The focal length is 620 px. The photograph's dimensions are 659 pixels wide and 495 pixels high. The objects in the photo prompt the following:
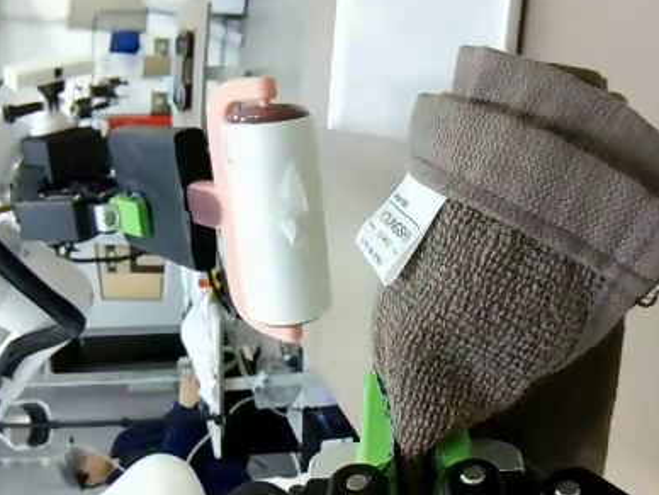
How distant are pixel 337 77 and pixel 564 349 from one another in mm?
318

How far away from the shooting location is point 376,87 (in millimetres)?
379

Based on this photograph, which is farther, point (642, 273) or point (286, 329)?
point (286, 329)

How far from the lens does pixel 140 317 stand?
5.074 meters

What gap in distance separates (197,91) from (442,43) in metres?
1.665

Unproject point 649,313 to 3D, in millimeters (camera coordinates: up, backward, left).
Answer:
(-31, -254, -144)

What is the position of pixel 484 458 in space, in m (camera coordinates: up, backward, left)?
(-0.039, -0.108, -0.028)

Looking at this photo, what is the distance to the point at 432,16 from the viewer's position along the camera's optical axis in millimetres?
347

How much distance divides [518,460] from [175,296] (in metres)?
3.112

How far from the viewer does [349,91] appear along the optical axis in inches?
15.42

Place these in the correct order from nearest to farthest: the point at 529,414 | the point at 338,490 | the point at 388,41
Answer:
the point at 338,490
the point at 529,414
the point at 388,41

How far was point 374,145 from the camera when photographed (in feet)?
1.826

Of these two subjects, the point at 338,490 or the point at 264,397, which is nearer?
the point at 338,490

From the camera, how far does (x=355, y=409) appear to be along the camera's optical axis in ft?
2.060

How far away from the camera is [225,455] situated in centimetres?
233.1

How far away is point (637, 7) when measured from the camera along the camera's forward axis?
247 mm

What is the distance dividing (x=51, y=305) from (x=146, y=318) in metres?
4.819

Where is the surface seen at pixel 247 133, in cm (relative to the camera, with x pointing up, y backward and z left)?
(5.5, -29.5, 4.0)

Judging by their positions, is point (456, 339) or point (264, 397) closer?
point (456, 339)

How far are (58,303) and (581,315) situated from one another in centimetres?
47.4

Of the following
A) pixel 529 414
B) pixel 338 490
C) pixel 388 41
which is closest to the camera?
pixel 338 490

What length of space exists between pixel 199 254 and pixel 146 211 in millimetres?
50

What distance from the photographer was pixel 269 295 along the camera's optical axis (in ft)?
1.080
